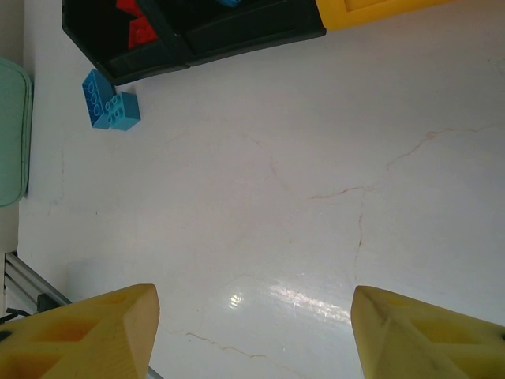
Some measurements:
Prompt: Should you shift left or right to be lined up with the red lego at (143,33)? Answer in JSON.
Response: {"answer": "left"}

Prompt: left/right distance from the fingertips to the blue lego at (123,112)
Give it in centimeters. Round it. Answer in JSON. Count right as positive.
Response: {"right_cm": -14}

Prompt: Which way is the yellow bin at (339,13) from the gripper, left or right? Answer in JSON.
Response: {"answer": "right"}

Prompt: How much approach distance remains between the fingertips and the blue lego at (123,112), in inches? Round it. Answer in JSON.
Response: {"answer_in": 10}

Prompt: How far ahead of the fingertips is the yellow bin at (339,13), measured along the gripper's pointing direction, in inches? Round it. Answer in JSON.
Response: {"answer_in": 5}

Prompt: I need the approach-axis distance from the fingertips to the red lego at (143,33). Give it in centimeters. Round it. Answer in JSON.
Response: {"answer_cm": 27}

